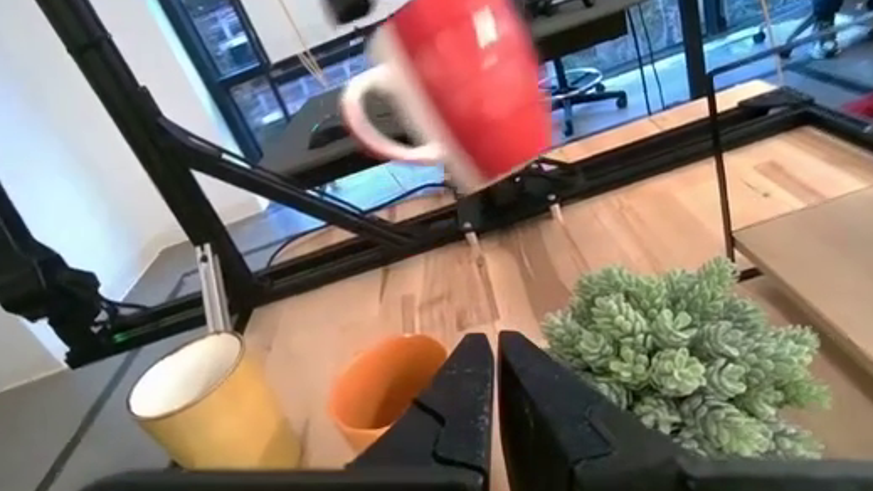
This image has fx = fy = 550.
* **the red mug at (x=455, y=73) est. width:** 11.9 cm
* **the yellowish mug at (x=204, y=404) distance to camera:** 37.5 cm
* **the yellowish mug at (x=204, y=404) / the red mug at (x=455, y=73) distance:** 27.6 cm
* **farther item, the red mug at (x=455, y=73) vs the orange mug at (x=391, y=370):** the orange mug
